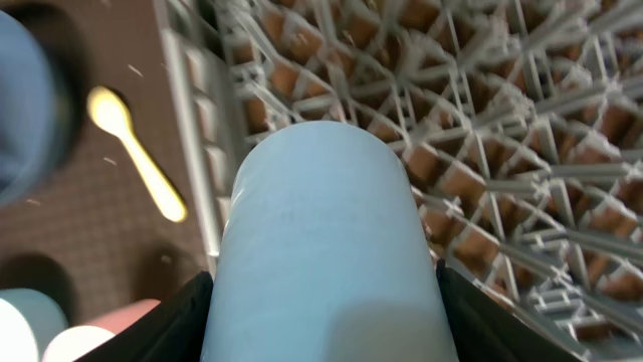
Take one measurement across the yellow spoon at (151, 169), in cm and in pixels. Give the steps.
True size ~ 16.7 cm
Edges: (92, 90), (185, 215)
Size in pixels = sqrt((185 - 92)**2 + (215 - 90)**2) = 156 px
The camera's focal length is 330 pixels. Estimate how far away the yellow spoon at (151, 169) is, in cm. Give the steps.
Distance from the camera = focal length * true size / size in pixels = 330 * 16.7 / 156 = 35.3 cm
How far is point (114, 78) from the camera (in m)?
0.337
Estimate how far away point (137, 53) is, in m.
0.333
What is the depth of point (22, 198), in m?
0.353
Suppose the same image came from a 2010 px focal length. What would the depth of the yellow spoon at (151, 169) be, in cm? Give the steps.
Distance from the camera = focal length * true size / size in pixels = 2010 * 16.7 / 156 = 215.2 cm
